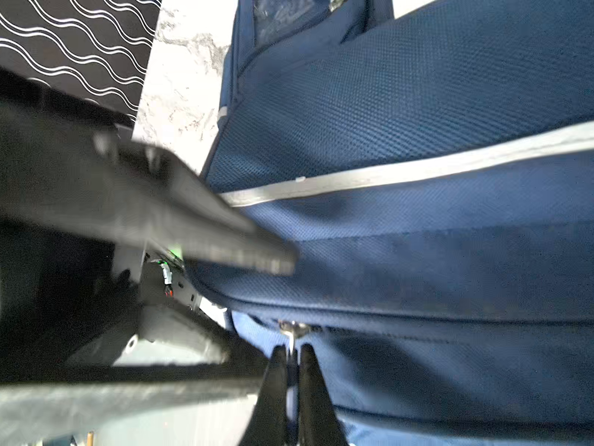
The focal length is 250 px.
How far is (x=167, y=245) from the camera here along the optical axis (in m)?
0.074

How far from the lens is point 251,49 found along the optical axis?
18.6 cm

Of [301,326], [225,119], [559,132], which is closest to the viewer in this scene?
[559,132]

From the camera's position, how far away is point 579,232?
0.236 feet

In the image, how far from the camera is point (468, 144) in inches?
3.25

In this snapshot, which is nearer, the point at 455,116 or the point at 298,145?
the point at 455,116

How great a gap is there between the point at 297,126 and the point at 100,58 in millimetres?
635

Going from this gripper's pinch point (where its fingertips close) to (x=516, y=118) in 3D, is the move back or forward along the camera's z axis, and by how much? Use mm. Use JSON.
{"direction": "back", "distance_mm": 18}

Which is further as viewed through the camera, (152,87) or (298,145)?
(152,87)

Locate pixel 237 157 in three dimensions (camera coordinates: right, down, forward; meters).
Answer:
(-0.032, -0.033, 0.134)

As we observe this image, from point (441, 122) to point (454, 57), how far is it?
2.6 cm

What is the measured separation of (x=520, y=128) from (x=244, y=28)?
7.74 inches

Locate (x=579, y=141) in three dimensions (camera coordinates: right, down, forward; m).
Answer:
(0.079, -0.021, 0.070)

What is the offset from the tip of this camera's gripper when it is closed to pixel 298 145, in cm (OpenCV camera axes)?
(0.1, -8.4, 2.3)

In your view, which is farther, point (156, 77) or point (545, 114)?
point (156, 77)

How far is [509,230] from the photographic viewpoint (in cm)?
7.9

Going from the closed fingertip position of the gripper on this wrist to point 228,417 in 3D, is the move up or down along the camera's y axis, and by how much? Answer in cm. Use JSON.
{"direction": "down", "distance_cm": 20.7}

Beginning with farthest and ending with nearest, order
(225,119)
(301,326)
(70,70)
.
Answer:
(70,70)
(225,119)
(301,326)

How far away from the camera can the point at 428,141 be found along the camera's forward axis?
0.090 meters

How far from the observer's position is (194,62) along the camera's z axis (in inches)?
17.39

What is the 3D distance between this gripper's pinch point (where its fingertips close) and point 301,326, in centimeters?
1.3

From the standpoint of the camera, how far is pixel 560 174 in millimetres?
72

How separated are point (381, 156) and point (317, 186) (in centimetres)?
2.9

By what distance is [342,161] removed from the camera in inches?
4.23

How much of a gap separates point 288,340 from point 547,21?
0.142m

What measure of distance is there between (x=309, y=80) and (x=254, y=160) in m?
0.049

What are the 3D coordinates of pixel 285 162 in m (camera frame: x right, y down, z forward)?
(-0.006, -0.027, 0.121)
